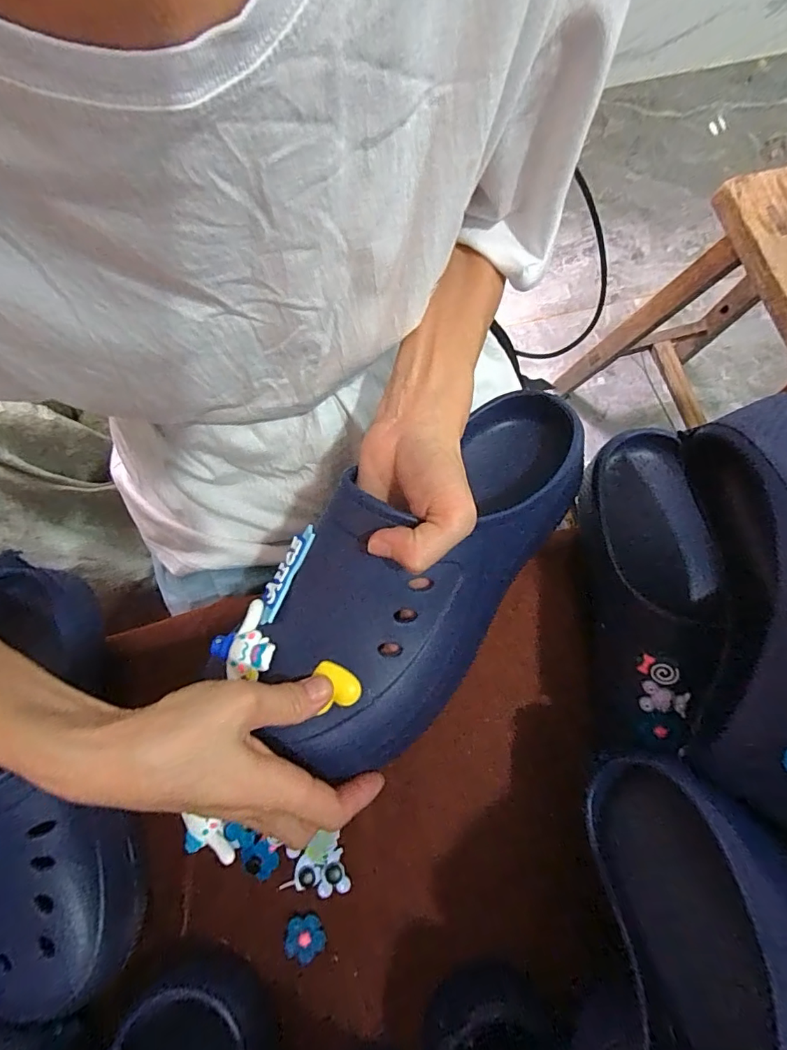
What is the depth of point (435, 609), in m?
0.263
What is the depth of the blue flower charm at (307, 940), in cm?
31.3
